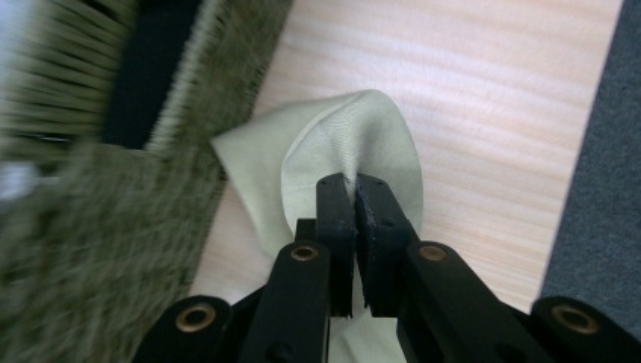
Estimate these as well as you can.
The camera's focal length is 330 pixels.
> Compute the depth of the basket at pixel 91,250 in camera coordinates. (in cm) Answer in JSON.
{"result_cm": 9.6}
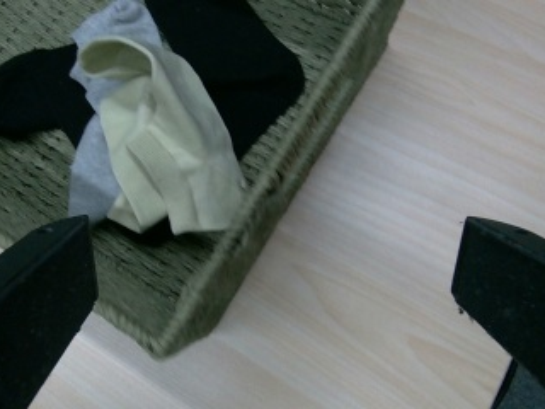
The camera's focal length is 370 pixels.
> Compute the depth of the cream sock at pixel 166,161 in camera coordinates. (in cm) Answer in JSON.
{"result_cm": 23.4}
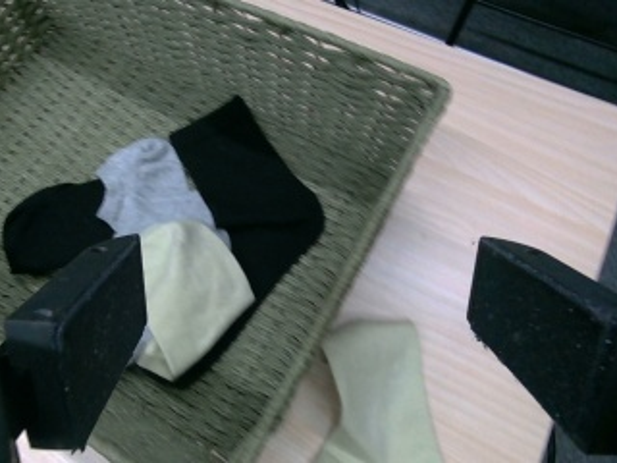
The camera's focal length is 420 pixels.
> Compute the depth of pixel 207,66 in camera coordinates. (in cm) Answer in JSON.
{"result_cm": 33.8}
